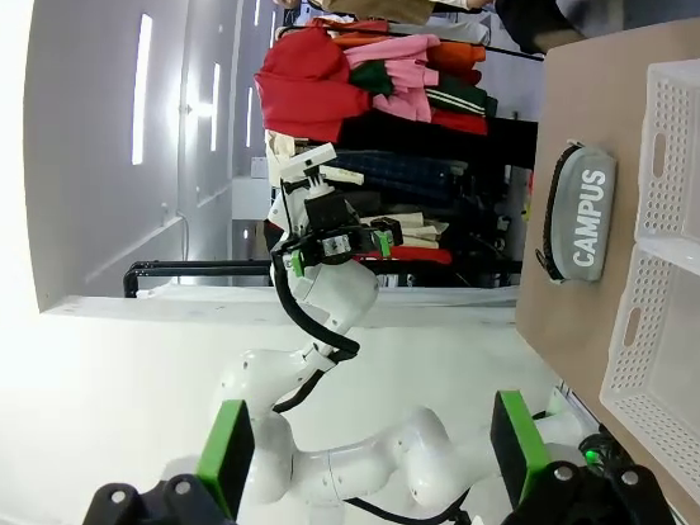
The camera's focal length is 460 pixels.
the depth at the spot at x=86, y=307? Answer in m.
1.845

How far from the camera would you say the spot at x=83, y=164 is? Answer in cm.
206.3

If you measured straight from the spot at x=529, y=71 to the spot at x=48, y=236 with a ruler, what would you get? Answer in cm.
269.4

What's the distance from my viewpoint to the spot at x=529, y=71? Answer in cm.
240.5

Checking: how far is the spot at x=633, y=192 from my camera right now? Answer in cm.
56.3

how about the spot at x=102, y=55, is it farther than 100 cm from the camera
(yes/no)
yes

